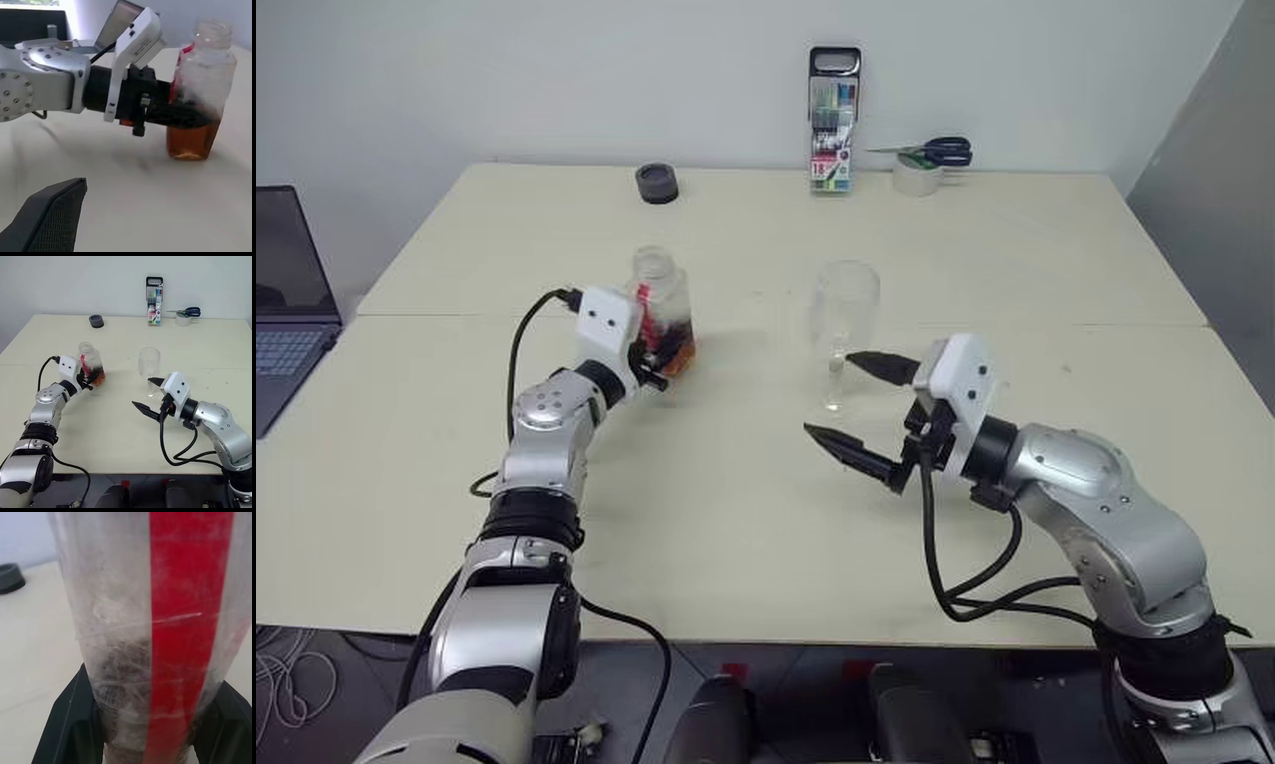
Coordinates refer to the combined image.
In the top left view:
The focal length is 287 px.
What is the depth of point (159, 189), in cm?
32.2
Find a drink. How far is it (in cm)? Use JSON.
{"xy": [191, 139], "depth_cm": 35.7}
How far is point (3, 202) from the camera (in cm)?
29.2
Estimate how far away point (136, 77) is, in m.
0.309
